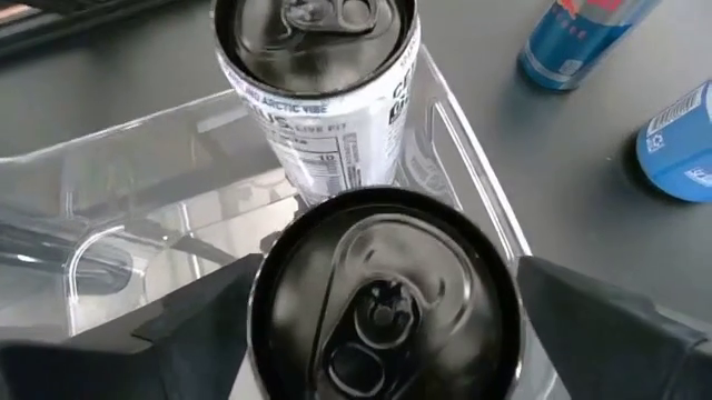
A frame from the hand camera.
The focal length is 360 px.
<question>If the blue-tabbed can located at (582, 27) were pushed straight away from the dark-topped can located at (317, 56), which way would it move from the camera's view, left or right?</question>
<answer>right</answer>
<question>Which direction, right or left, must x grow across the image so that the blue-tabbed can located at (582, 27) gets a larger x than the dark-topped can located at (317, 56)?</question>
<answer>right</answer>
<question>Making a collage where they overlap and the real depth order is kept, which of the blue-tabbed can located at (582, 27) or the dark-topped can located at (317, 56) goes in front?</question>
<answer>the dark-topped can</answer>
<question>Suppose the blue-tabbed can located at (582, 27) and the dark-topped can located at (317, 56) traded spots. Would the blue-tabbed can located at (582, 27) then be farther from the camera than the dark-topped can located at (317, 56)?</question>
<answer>no</answer>
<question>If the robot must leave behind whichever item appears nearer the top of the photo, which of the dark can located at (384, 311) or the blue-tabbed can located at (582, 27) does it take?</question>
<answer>the dark can</answer>
